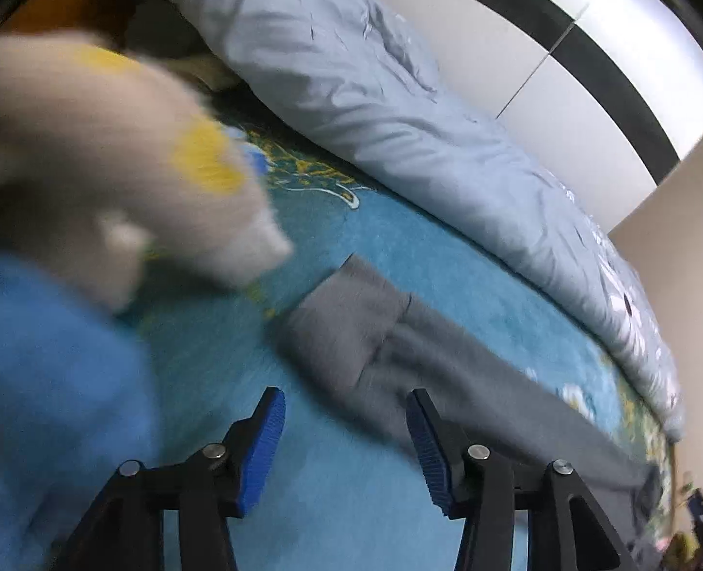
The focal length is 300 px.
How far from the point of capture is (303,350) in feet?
0.543

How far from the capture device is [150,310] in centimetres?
14.9

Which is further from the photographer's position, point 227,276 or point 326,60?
point 326,60

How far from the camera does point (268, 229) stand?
15.8 centimetres

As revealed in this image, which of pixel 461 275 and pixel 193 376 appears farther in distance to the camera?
pixel 461 275

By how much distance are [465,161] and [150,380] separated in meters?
0.397

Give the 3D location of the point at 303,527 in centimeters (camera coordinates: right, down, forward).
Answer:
(-2.4, 12.5, 11.7)

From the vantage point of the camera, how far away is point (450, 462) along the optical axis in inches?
2.73

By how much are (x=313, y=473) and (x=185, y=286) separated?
5.33 inches

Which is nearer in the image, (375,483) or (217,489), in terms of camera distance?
(217,489)

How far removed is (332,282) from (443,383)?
9.5 centimetres

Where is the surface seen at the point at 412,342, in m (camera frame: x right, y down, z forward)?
(0.039, 0.035, 0.183)

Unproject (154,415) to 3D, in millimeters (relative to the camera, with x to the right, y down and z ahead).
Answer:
(-101, 64, 119)

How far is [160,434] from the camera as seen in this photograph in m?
0.115

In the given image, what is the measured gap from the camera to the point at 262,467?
0.077 metres

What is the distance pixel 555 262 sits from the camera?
1.126 feet

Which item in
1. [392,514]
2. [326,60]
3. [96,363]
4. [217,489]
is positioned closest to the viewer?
[217,489]

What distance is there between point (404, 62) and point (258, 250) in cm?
55.9

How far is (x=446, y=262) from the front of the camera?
0.300m

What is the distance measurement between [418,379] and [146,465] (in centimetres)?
16.4

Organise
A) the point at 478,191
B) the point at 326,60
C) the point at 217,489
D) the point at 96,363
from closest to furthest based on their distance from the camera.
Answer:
the point at 217,489 < the point at 96,363 < the point at 326,60 < the point at 478,191

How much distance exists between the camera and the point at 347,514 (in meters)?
0.130

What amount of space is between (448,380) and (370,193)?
0.211 meters
